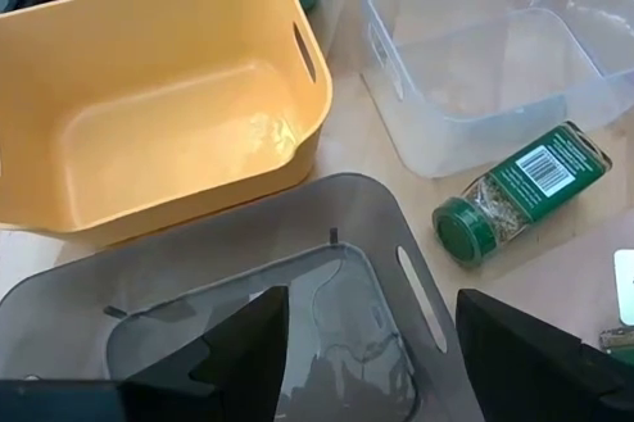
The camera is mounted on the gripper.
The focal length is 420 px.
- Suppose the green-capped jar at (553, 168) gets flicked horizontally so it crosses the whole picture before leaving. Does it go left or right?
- left
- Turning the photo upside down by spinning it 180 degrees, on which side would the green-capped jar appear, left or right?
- left
